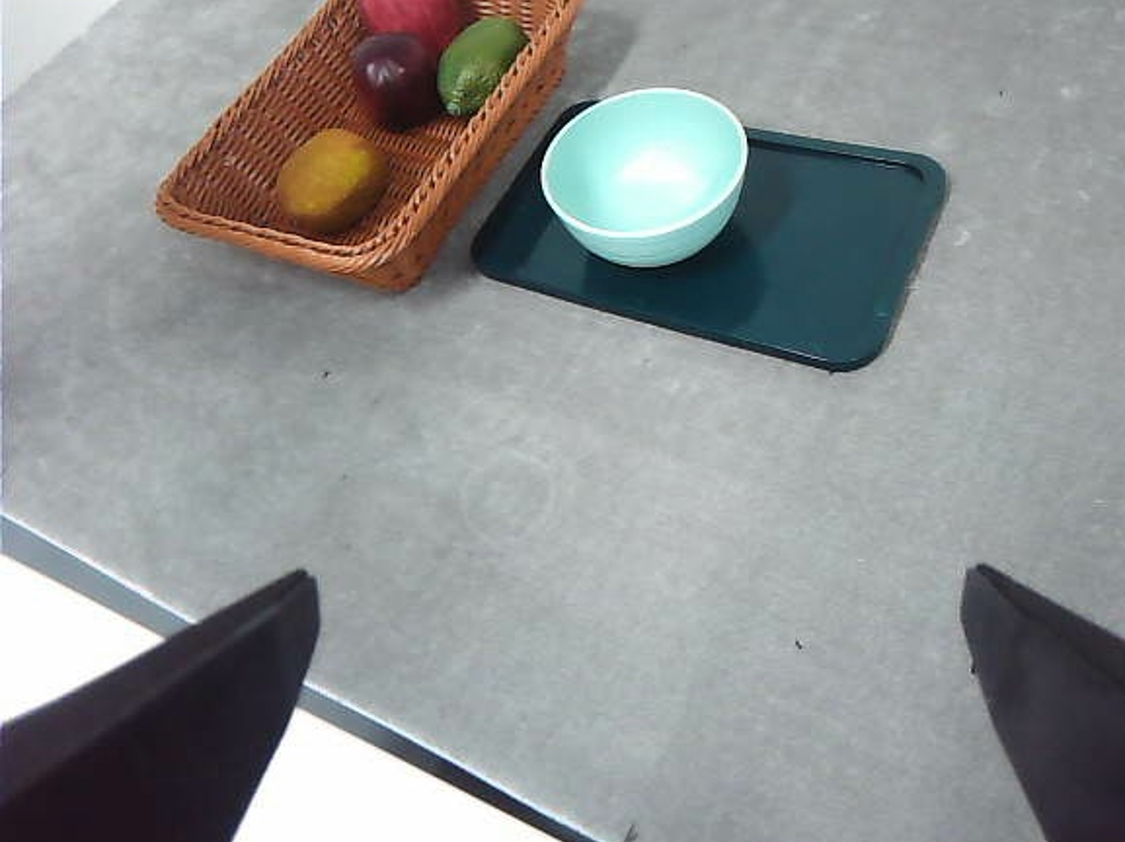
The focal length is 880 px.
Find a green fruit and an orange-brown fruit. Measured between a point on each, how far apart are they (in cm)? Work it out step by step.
Green fruit: pixel (482, 59), depth ≈ 58.7 cm
Orange-brown fruit: pixel (332, 178), depth ≈ 54.7 cm
Gap in the image plane ≈ 12.3 cm
Depth gap = 58.7 - 54.7 = 4.0 cm
Distance = sqrt(gap in the image plane^2 + depth gap^2) = sqrt(12.3^2 + 4.0^2) = 12.9 cm
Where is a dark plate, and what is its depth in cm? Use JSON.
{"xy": [827, 256], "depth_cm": 51.4}
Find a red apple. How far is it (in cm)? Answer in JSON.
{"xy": [406, 0], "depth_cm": 62.0}
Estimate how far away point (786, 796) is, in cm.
36.3
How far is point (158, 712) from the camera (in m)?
0.088
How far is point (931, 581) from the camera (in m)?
0.402
